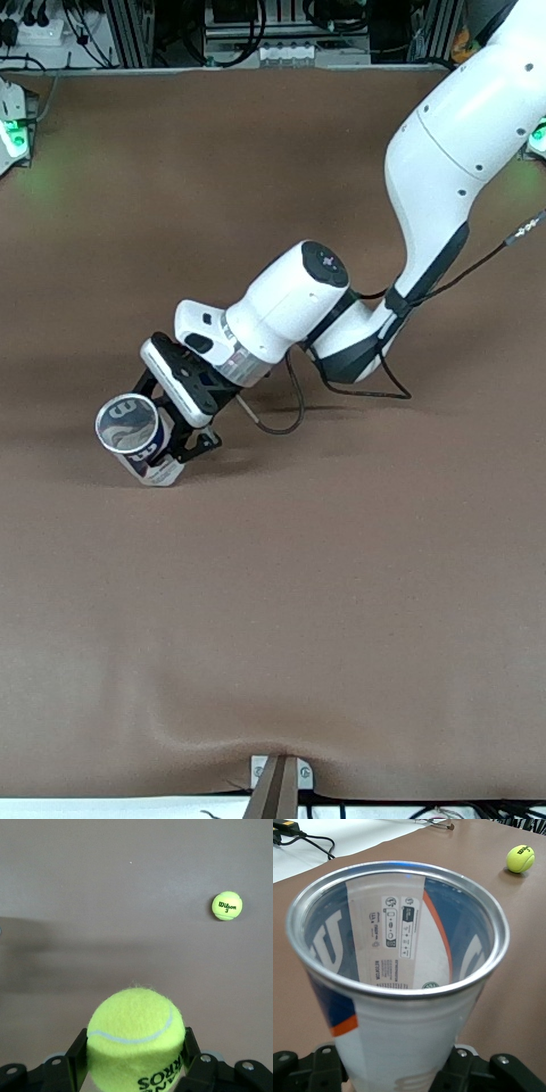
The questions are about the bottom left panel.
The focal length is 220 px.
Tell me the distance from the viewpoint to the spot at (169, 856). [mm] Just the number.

536

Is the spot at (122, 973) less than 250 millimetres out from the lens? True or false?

False.

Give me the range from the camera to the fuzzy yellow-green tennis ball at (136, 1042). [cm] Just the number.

11.7

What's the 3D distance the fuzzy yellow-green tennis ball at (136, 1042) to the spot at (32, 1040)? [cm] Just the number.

65.5

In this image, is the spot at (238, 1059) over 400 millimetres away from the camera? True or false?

True.

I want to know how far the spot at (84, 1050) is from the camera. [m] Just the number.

0.135

